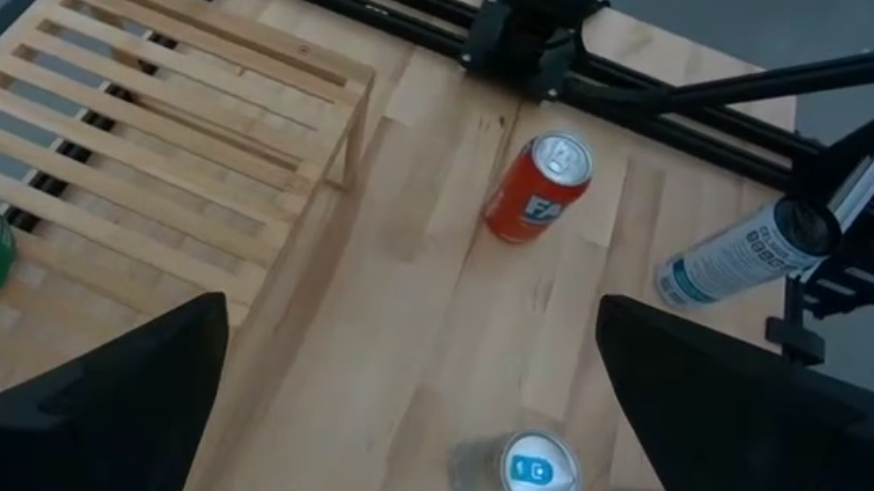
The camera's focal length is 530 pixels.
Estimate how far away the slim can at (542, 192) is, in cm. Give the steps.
Physical size ≈ 5.9 cm
Edge pixels: (514, 164), (561, 211)
Apparent size = sqrt((561 - 514)^2 + (211 - 164)^2) = 66 px
Distance = focal length * physical size / apparent size = 530 * 5.9 / 66 = 47.4 cm
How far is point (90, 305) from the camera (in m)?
0.305
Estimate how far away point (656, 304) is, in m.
0.541
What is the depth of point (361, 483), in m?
0.437
